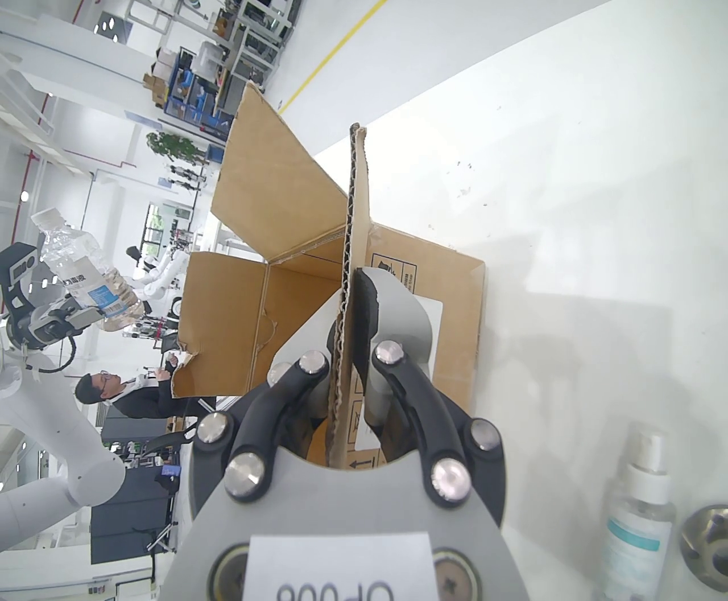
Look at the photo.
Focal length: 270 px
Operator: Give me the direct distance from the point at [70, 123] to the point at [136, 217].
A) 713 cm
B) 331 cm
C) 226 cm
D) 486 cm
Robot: C) 226 cm
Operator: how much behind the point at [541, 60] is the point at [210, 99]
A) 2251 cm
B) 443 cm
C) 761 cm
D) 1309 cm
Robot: B) 443 cm
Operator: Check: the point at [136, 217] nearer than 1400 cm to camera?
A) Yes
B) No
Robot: A) Yes
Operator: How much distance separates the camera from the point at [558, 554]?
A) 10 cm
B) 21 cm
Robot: B) 21 cm
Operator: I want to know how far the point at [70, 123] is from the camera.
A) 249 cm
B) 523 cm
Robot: B) 523 cm
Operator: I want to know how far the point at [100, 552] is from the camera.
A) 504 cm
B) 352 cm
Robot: B) 352 cm
